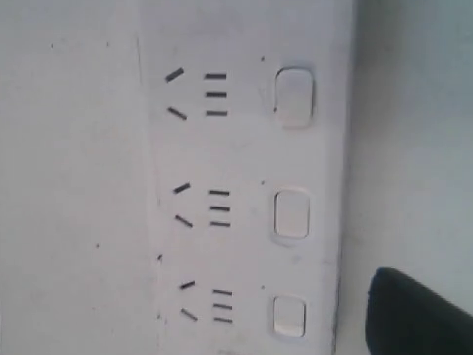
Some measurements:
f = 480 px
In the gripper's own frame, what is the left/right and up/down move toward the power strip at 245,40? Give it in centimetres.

right by 1.9 cm, up by 5.8 cm

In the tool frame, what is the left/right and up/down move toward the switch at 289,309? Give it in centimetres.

right by 3.8 cm, down by 3.4 cm

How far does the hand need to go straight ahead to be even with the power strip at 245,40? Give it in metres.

0.048 m

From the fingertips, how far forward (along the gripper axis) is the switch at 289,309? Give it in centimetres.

4.4 cm

